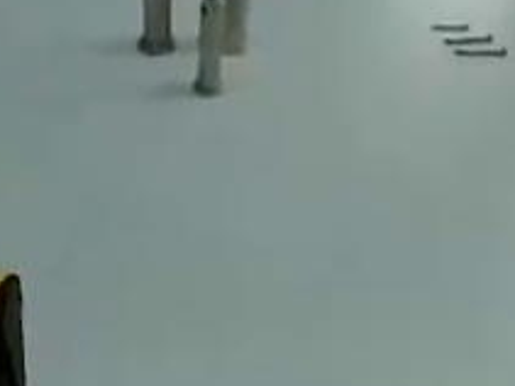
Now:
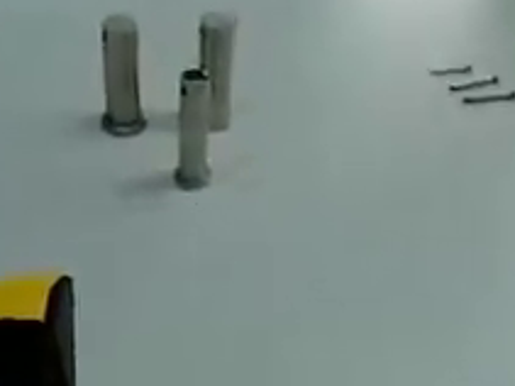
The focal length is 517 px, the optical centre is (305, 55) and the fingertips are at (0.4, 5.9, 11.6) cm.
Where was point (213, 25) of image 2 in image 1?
out of view
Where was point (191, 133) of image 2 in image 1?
[209, 50]
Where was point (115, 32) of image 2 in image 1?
out of view
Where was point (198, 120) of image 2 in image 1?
[215, 38]
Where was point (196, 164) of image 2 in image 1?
[212, 77]
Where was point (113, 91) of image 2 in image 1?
[150, 18]
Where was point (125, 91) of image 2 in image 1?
[160, 18]
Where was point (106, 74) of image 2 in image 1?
[145, 4]
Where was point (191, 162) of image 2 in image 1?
[208, 75]
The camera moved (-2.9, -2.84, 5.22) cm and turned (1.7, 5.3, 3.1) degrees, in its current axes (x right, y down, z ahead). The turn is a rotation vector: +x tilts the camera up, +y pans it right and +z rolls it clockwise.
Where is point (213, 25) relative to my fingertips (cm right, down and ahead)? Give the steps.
Match in image 1: out of view, so can't triangulate
Estimated depth: about 26.6 cm
Right of the camera = (x - centre x) * depth / focal length = (213 - 305) * 26.6 / 517 = -4.7 cm
Down from the camera = (y - centre y) * depth / focal length = (25 - 55) * 26.6 / 517 = -1.5 cm
Offset = (right, down, depth) - fingertips = (-4.7, -1.5, 26.6) - (0.4, 5.9, 11.6) = (-5.1, -7.4, 15.0) cm
Would the fingertips close on that exact spot? no
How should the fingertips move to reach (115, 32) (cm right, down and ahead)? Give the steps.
Match in image 1: out of view, so can't triangulate
Estimated depth: about 24.8 cm
Right of the camera: about -9.6 cm
Down from the camera: about -1.1 cm
Offset = (right, down, depth) - fingertips = (-9.6, -1.1, 24.8) - (0.4, 5.9, 11.6) = (-10.0, -7.0, 13.2) cm
Would the fingertips close on that exact spot? no
